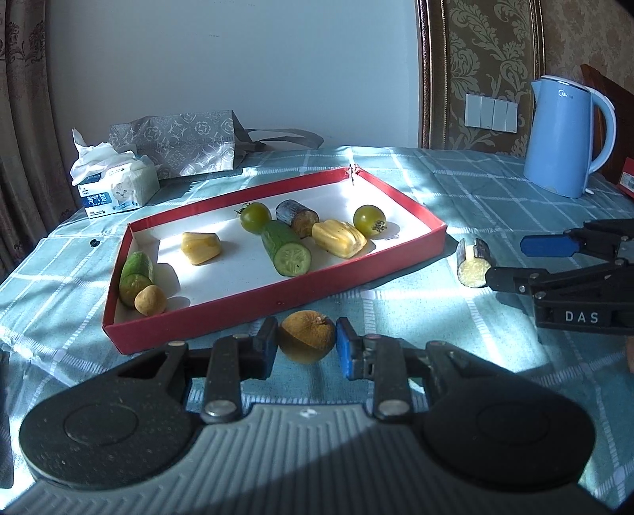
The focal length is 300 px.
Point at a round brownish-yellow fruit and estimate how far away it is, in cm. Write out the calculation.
Location: (307, 342)
Edge pixels: (306, 310), (306, 364)
Size in the image = 364 − 310 = 54 px
Actual size ≈ 2.7 cm
Depth = focal length × actual size / size in the image = 300 × 2.7 / 54 = 15.0 cm
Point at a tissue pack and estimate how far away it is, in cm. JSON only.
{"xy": [117, 190], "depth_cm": 41.4}
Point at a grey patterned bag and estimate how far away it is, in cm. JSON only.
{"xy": [182, 142], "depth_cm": 51.1}
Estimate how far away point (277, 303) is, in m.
0.224
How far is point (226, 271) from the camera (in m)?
0.278
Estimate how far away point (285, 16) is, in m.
0.599
